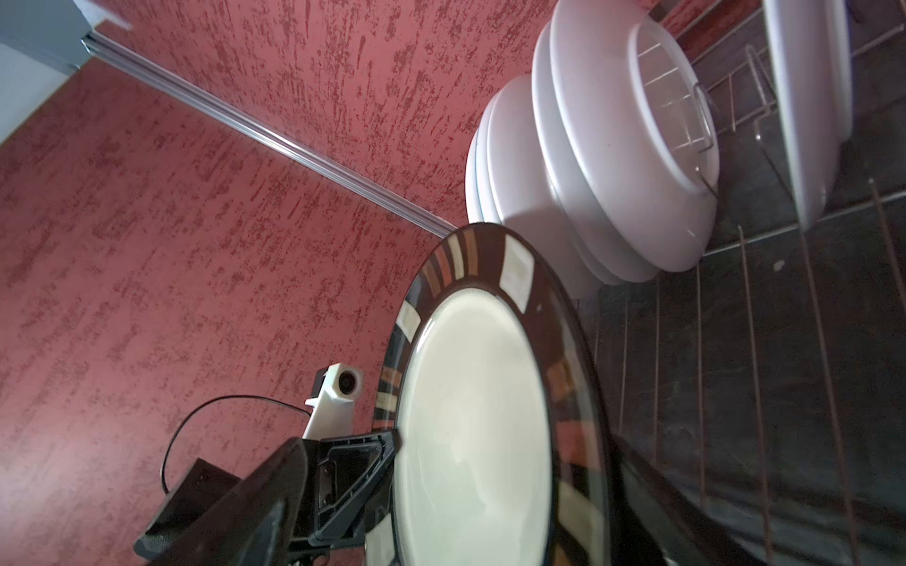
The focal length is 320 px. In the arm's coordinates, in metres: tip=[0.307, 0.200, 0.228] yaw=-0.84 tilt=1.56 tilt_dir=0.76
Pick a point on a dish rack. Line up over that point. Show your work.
Dish rack: pixel (800, 315)
Going straight down, the gripper lands at: (548, 492)
Gap right in the image ~ 0.084 m
Gap up in the image ~ 0.104 m
Image right, in the arm's axes = (cos(yaw), sin(yaw)) = (cos(-0.84), sin(-0.84)) = (0.667, -0.745)
Image up, in the arm's axes = (-sin(yaw), cos(yaw)) = (0.745, 0.667)
Move = gap right * image right + gap up * image up = 0.084 * (0.667, -0.745) + 0.104 * (0.745, 0.667) = (0.134, 0.007) m
Target = tip + move = (0.307, 0.200) + (0.134, 0.007) = (0.441, 0.207) m
Distance to move = sqrt(0.134**2 + 0.007**2) = 0.134 m
Lined up to begin with (within 0.02 m)? 0.134 >= 0.02, so no
